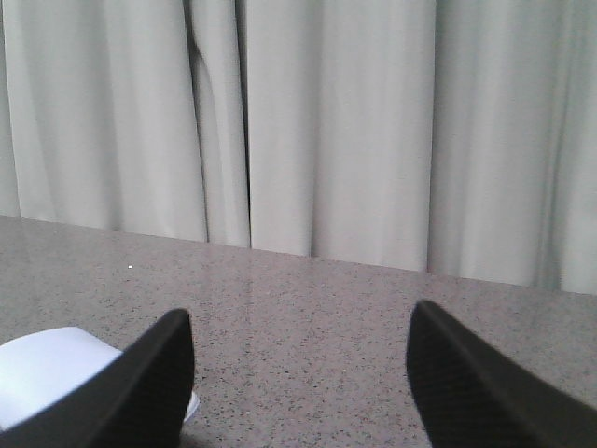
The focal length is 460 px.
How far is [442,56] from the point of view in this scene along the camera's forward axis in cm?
58.0

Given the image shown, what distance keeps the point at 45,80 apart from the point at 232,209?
1.168 ft

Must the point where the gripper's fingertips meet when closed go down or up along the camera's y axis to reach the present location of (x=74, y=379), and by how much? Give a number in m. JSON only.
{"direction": "down", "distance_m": 0.061}

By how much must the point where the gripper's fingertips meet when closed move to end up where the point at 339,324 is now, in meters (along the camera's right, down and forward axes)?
(0.039, 0.087, 0.377)

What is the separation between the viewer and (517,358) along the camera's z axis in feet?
1.44

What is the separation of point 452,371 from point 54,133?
80.2 centimetres

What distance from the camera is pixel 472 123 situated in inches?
22.97

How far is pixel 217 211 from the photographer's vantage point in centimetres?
71.6

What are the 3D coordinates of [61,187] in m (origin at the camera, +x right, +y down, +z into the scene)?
(-0.407, -0.046, 0.778)

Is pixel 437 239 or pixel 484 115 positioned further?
pixel 437 239

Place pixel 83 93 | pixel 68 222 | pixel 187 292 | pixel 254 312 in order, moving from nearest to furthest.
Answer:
pixel 254 312
pixel 187 292
pixel 83 93
pixel 68 222

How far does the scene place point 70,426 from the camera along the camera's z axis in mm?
68

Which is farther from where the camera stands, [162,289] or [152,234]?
[152,234]

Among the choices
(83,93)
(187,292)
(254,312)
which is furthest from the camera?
(83,93)

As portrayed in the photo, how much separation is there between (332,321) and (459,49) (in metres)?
0.37

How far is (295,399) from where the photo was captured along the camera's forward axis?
14.87 inches

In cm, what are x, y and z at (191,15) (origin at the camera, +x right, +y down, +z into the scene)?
(-15.9, -28.7, 66.4)

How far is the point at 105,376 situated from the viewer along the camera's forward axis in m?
0.08

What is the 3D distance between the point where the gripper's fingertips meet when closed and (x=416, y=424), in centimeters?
28.4

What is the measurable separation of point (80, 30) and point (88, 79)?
72 mm

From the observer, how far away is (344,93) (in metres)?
0.63

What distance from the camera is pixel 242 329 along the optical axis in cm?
48.0

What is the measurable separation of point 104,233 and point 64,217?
0.10m

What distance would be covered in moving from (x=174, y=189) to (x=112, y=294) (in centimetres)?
21.7

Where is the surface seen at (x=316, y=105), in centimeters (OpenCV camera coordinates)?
(2.1, -15.2, 64.3)

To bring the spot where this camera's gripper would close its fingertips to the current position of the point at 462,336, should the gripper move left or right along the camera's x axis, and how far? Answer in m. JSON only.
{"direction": "right", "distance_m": 0.032}

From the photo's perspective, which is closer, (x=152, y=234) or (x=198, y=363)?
(x=198, y=363)
